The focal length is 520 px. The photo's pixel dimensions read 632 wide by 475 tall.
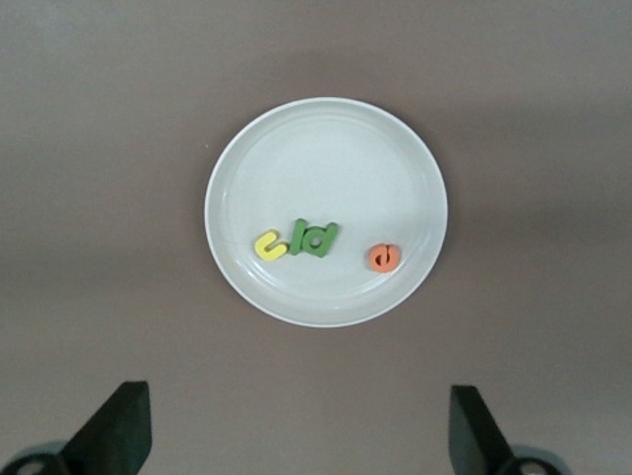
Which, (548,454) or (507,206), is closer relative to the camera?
(507,206)

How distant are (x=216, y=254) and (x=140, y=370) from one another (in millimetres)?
161

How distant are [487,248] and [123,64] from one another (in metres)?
0.34

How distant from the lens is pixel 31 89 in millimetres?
415

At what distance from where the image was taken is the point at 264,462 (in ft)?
1.77

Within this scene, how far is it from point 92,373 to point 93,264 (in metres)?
0.12

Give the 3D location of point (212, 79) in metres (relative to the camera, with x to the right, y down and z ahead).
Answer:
(-0.083, -0.127, 0.408)

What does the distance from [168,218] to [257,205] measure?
0.261 ft

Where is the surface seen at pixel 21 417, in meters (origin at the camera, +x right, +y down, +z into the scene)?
(-0.290, 0.177, 0.529)

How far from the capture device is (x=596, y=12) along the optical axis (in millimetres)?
382

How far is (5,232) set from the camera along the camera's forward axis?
1.506 ft

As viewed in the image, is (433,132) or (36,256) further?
(36,256)

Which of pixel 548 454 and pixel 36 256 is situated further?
pixel 548 454

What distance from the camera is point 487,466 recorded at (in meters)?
0.12

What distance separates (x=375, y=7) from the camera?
38.6 cm

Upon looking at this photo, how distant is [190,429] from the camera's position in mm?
529

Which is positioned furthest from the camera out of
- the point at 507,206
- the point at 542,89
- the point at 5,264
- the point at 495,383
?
the point at 495,383

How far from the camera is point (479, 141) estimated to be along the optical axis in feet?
1.38

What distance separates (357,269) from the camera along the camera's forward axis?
46.0cm

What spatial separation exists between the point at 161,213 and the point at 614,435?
0.49 m

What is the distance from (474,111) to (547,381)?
0.28m

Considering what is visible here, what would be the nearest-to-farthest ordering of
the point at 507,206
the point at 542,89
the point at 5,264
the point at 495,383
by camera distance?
1. the point at 542,89
2. the point at 507,206
3. the point at 5,264
4. the point at 495,383

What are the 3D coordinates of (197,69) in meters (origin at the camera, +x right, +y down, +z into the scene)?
(-0.094, -0.133, 0.406)
